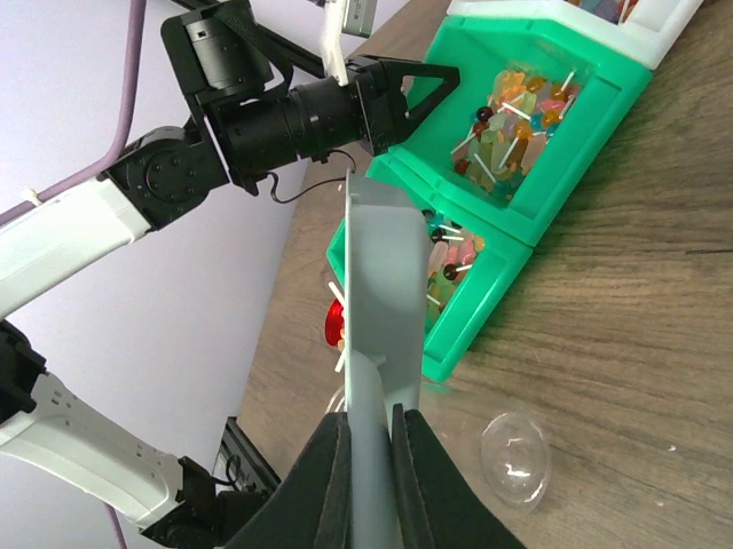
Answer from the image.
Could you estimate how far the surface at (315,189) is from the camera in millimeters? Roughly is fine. about 780 mm
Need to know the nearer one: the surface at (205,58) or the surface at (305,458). the surface at (305,458)
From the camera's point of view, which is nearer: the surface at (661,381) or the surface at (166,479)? the surface at (661,381)
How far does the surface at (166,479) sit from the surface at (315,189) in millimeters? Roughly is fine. about 495 mm
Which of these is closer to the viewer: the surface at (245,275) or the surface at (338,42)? the surface at (338,42)
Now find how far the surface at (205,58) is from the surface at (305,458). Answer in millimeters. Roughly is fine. about 318 mm
